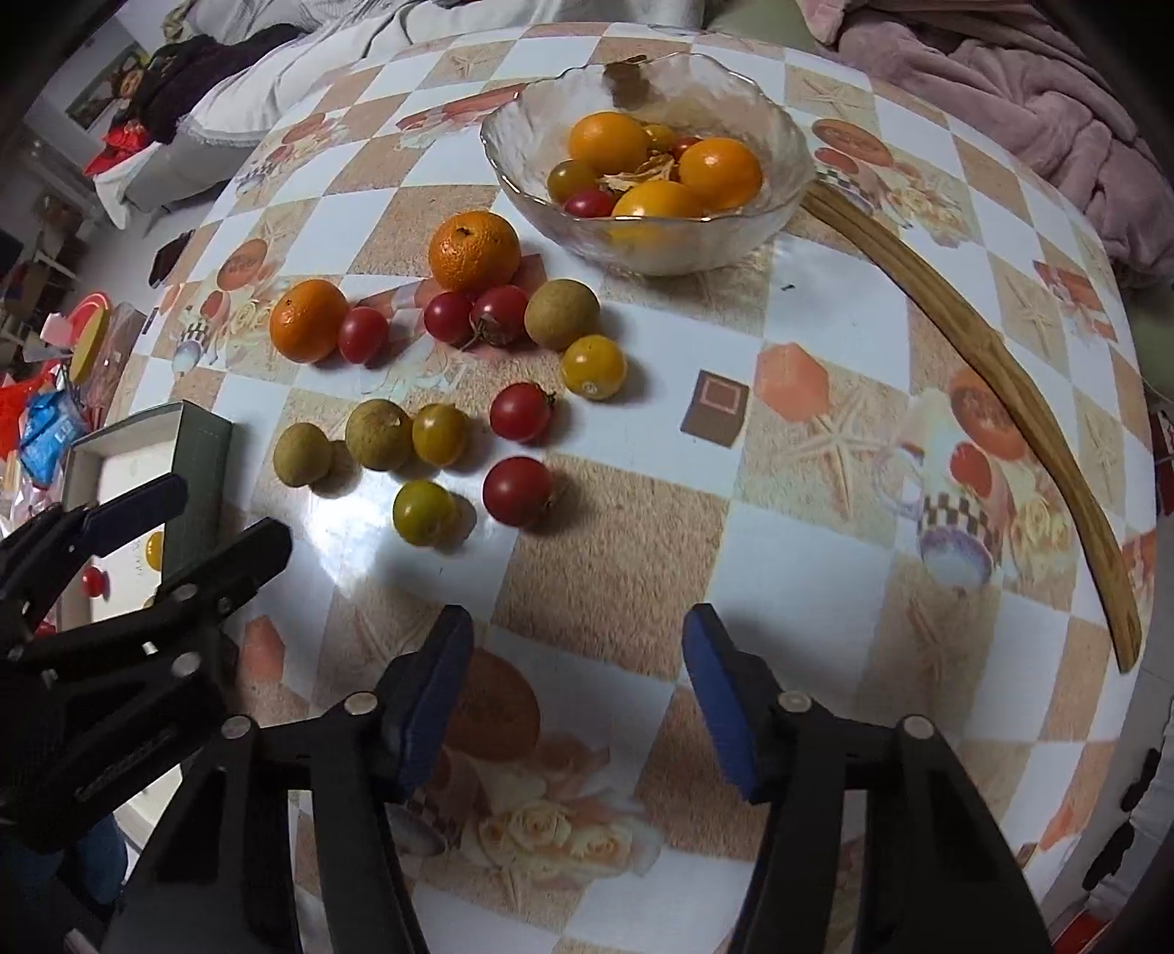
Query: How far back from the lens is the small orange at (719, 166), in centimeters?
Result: 13 centimeters
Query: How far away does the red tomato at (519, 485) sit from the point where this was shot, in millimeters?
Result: 135 millimeters
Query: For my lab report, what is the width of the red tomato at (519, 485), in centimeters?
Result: 2 centimeters
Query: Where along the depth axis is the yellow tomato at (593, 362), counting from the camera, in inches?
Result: 5 inches
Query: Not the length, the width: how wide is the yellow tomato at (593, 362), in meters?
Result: 0.02 meters
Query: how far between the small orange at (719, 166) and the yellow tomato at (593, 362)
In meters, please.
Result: 0.10 meters
